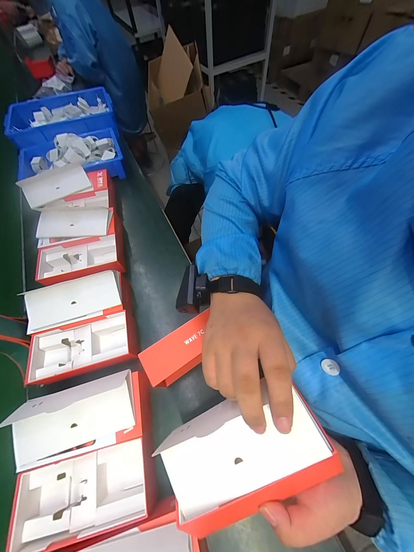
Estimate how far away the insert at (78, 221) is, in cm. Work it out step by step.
Endpoints: (37, 224), (110, 222)
Actual span ~ 17.9 cm
Apparent span = sqrt((110 - 37)**2 + (224 - 222)**2) = 73 px
Focal length ~ 200 px
Depth = focal length * actual span / apparent span = 200 * 17.9 / 73 = 49.0 cm
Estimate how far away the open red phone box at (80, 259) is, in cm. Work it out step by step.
Endpoints: (36, 267), (123, 252)
Actual span ~ 21.6 cm
Apparent span = sqrt((123 - 36)**2 + (267 - 252)**2) = 88 px
Depth = focal length * actual span / apparent span = 200 * 21.6 / 88 = 49.1 cm
